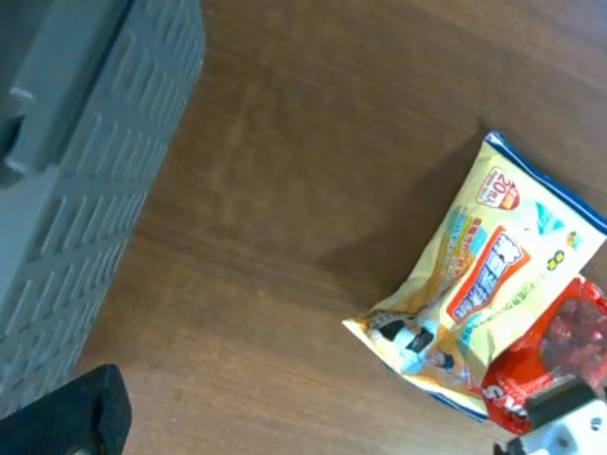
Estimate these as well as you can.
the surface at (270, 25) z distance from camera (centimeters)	42.5
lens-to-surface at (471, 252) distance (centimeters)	39.7
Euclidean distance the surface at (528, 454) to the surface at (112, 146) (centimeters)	27.7
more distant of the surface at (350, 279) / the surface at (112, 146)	surface at (350, 279)
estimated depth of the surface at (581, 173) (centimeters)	42.7
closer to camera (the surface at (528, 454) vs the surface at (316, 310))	surface at (528, 454)
